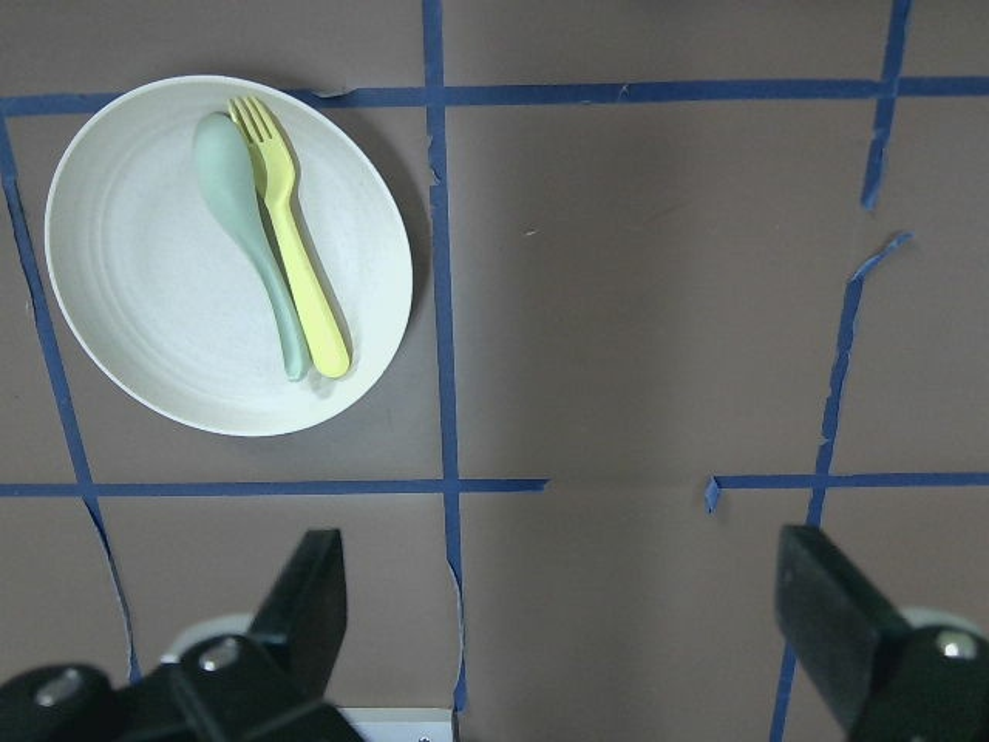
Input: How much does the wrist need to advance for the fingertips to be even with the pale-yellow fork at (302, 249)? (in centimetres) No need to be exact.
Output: about 26 cm
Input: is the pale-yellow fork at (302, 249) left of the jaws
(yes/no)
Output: yes
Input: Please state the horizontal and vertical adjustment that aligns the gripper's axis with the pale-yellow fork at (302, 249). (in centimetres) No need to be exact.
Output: 13 cm left and 5 cm up
